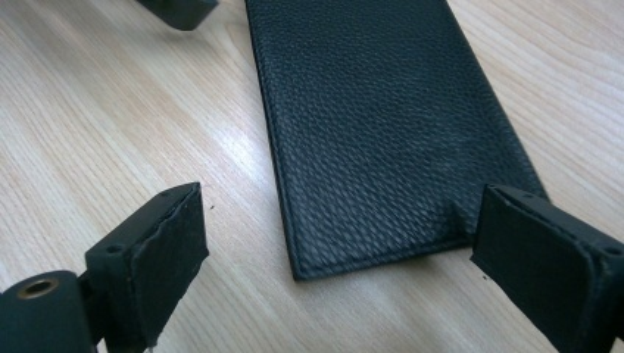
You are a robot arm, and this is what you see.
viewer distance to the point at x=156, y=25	0.16 m
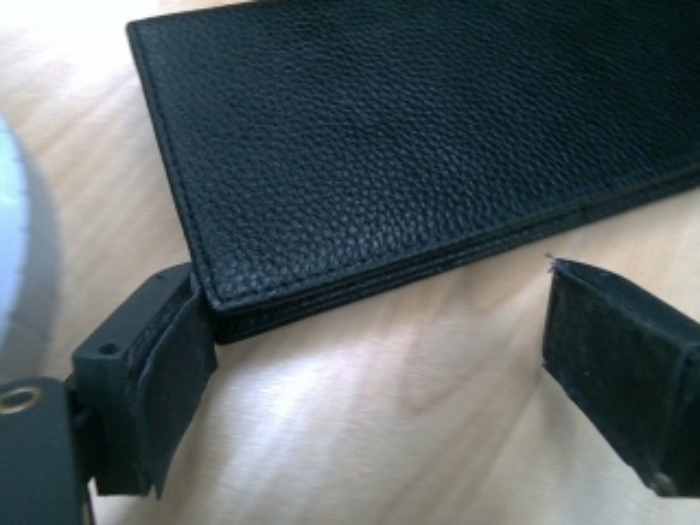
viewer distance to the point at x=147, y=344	0.07 m
